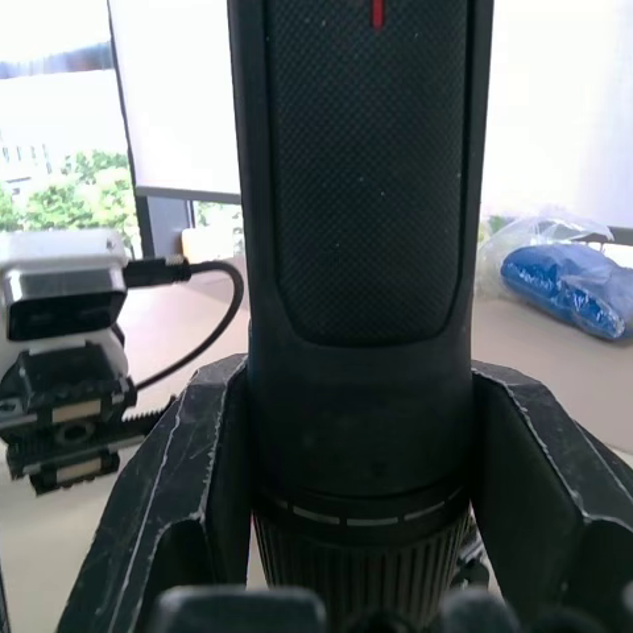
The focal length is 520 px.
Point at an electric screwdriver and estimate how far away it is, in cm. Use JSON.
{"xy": [363, 92], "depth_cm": 5.9}
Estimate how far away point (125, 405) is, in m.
0.22
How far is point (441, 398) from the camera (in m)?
0.07
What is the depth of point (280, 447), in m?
0.07
